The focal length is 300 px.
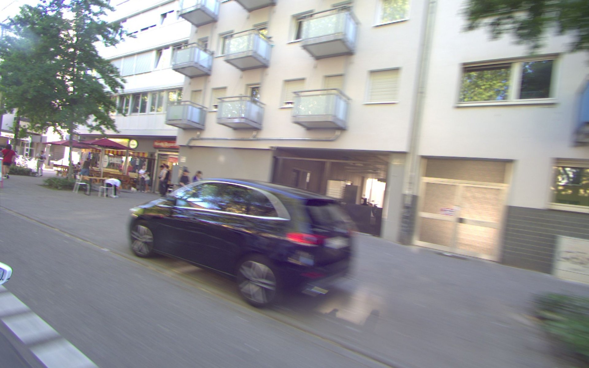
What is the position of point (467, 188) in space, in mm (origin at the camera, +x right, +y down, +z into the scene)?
(5481, -128, 9681)

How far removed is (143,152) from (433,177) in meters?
18.8

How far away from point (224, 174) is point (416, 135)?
9.16 metres

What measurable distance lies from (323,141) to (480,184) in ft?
18.2

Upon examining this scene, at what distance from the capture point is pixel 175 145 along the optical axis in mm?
18437

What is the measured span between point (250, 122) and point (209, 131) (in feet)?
11.6

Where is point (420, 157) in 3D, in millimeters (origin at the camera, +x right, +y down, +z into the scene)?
(4188, -1141, 10201)

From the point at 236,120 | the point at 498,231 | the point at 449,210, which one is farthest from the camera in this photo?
the point at 236,120

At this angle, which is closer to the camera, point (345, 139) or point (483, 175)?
point (483, 175)

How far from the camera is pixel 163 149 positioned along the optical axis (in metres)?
19.3

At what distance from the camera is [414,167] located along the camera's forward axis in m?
10.1

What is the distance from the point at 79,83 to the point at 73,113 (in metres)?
1.48

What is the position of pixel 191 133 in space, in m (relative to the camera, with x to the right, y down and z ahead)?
(-5.67, -3.06, 16.44)

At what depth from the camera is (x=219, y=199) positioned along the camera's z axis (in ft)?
14.9

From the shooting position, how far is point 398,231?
10307 mm

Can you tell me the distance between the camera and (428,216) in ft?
33.6

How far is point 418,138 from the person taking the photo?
10.1m

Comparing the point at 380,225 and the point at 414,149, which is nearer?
the point at 414,149

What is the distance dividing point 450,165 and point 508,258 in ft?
10.2

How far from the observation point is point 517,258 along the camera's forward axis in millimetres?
8479

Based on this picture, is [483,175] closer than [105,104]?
Yes

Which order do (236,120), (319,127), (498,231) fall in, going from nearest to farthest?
(498,231) < (319,127) < (236,120)

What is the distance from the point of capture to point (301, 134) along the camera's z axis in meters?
12.5
